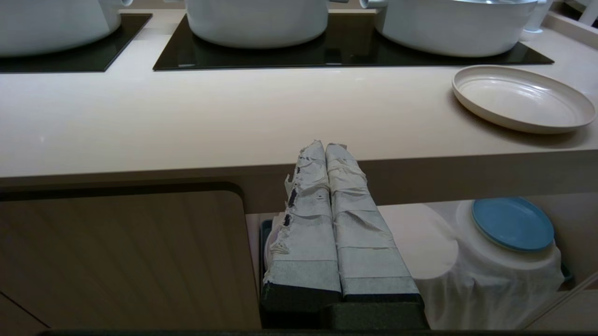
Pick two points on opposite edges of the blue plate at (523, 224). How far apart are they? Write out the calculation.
True size ≈ 19.1 cm
Edge pixels: (477, 224), (551, 224)
Apparent size = 551 - 477 = 74 px
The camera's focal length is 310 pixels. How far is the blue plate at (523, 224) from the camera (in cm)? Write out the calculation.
Depth = focal length · true size / apparent size = 310 · 19.1 / 74 = 80.0 cm
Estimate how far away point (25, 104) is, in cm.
46.6
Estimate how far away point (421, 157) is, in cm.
39.3
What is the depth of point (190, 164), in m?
0.370
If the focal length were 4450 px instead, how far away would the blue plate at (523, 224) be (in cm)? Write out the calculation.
Depth = focal length · true size / apparent size = 4450 · 19.1 / 74 = 1148.6 cm
